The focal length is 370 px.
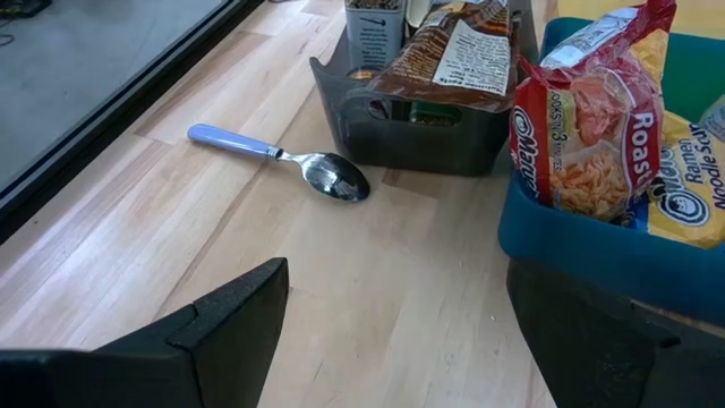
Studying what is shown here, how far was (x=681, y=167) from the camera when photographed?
203 mm

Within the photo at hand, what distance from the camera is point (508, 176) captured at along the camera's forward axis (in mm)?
268

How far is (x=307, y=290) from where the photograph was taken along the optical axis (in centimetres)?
22.5

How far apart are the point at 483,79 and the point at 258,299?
0.179 metres

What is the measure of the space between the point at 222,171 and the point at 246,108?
0.074 metres

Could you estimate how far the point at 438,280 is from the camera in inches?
8.87

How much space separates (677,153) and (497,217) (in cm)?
10.6

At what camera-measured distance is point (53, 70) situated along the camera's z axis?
1.862m

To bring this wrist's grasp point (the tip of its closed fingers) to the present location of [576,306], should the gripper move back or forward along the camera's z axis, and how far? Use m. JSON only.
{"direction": "back", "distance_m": 0.033}

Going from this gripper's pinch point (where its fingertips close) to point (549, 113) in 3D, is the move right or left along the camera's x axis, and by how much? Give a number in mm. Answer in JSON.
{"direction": "right", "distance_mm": 69}

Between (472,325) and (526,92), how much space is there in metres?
0.128

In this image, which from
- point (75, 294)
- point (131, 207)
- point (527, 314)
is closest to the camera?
point (527, 314)

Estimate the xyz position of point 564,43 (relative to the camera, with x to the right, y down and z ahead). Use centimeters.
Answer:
(10.0, -8.2, 18.2)

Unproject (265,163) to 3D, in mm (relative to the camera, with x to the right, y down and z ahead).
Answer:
(-78, -34, 286)

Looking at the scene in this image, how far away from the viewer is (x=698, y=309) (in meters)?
0.198

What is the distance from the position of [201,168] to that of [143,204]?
49 millimetres

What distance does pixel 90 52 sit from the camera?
76.35 inches

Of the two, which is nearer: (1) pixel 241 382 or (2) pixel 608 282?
(1) pixel 241 382

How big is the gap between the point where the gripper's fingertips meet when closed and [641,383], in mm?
61

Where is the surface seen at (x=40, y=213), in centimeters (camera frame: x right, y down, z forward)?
(-23.9, 0.4, 26.7)

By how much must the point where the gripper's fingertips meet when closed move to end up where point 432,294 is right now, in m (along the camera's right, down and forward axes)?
(0.030, 0.033, 0.111)

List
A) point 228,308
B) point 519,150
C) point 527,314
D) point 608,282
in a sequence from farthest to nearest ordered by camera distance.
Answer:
1. point 608,282
2. point 519,150
3. point 527,314
4. point 228,308

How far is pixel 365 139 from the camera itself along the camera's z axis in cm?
25.4

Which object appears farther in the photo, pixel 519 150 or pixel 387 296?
pixel 387 296

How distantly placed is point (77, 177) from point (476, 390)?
0.323 meters

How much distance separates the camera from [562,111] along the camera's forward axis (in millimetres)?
155

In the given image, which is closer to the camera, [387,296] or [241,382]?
[241,382]
